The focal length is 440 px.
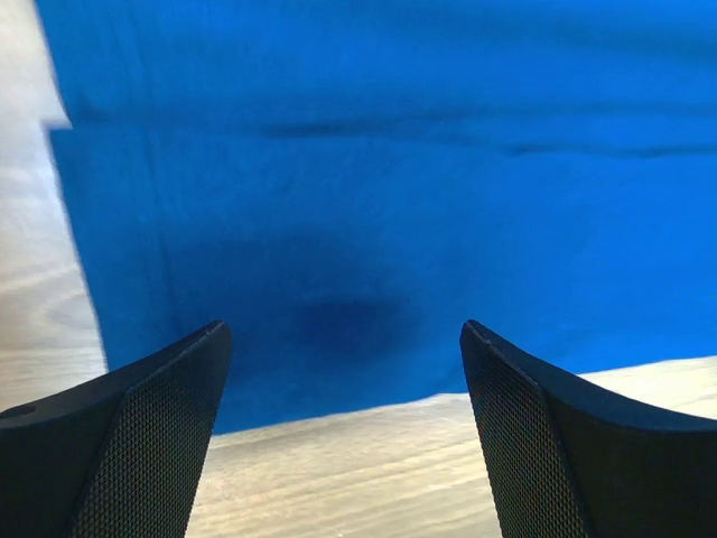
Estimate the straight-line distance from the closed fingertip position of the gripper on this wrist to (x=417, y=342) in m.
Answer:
0.043

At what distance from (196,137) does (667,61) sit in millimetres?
180

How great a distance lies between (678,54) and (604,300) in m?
0.102

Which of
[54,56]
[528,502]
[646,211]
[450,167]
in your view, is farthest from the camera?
[646,211]

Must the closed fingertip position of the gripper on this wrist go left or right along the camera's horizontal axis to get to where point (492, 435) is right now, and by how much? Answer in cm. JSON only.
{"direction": "right", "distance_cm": 4.1}

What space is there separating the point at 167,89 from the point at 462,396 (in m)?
0.166

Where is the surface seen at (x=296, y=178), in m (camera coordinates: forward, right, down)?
(0.152, -0.023, -0.033)

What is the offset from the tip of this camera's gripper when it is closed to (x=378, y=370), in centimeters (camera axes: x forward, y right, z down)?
(2.9, 1.3, 2.0)

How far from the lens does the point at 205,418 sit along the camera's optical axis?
12.5 centimetres

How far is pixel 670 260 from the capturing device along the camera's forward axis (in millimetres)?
197

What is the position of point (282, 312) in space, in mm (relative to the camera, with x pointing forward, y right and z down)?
(162, -29, 14)

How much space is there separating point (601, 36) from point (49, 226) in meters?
0.207

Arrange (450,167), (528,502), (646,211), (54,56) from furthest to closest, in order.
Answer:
(646,211)
(450,167)
(54,56)
(528,502)

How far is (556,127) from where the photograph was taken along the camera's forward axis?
0.168 m

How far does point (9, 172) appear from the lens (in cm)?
13.7

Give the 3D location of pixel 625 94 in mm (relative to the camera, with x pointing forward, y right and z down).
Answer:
(171, 104, -71)

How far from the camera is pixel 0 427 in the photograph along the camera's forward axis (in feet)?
0.204

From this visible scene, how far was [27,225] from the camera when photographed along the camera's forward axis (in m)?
0.142

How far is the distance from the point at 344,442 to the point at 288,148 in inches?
4.87

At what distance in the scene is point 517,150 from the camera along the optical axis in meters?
0.167

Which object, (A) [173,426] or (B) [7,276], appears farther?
(B) [7,276]

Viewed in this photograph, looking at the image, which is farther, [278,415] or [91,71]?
[278,415]

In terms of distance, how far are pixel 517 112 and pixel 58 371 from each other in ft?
0.633

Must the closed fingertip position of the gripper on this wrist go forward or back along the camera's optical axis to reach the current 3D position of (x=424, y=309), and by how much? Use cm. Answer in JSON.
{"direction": "forward", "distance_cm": 2.7}

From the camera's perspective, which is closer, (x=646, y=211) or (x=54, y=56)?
(x=54, y=56)

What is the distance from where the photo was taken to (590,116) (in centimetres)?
17.0

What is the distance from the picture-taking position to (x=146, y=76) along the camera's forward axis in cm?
13.2
